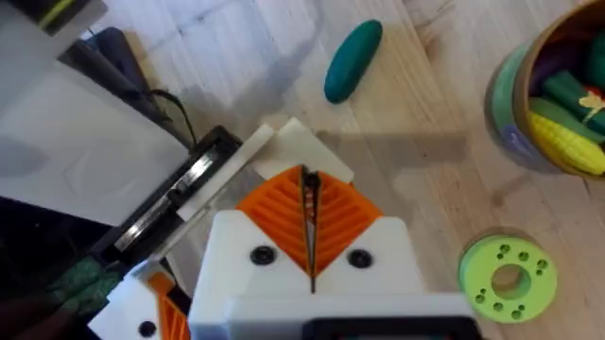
The width across the dark green vegetable at (355,52) works out to 0.033m.
The real-world distance between the lime-green disc at (511,303) and the dark green vegetable at (355,52) is approximately 0.295m.
Taking its longest dimension, the dark green vegetable at (355,52) measures about 0.088m.
